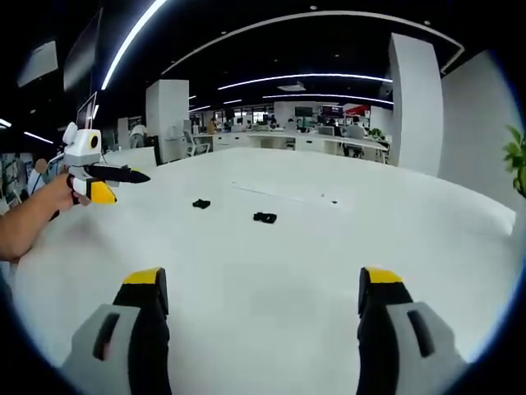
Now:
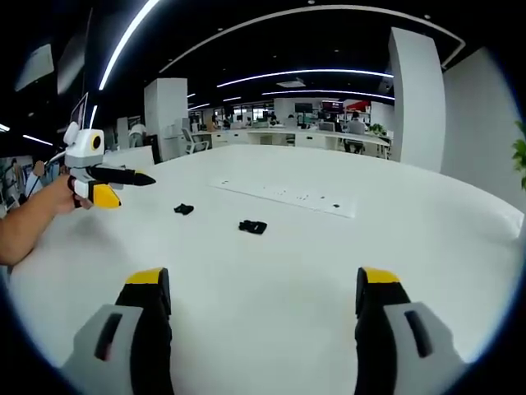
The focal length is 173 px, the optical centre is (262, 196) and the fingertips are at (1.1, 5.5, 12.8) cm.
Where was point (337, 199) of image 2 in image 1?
[338, 198]
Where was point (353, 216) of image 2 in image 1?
[353, 213]
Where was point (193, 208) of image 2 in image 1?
[210, 203]
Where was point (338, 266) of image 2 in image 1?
[341, 262]
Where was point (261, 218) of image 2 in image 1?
[272, 212]
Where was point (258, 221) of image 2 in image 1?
[269, 213]
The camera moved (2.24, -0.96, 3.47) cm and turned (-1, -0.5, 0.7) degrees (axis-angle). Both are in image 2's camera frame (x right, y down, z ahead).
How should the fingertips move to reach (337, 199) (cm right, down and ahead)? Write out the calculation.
In image 1: (338, 198)
Lens distortion: small
Without the rotation = (338, 198) rotated by (1, 0.5, -0.7) degrees = (340, 194)
Parallax in y = 194 - 199 = -5 px, too small to triangulate
Depth by eye ≈ 27.0 cm
Right of the camera ≈ 12.5 cm
Down from the camera ≈ 0.5 cm
From the fingertips = (right, down, depth) - fingertips = (12.5, 0.5, 27.0) - (1.1, 5.5, 12.8) = (11.4, -5.0, 14.2) cm
Is that point where the fingertips would close? no
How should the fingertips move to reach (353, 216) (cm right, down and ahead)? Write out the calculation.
In image 1: (353, 213)
Lens distortion: small
Without the rotation = (353, 213) rotated by (1, 0.5, -0.7) degrees = (355, 209)
Parallax in y = 209 - 216 = -7 px, too small to triangulate
Depth by eye ≈ 22.1 cm
Right of the camera ≈ 13.0 cm
Down from the camera ≈ 2.8 cm
From the fingertips = (right, down, depth) - fingertips = (13.0, 2.8, 22.1) - (1.1, 5.5, 12.8) = (11.9, -2.7, 9.3) cm
Is that point where the fingertips would close? no
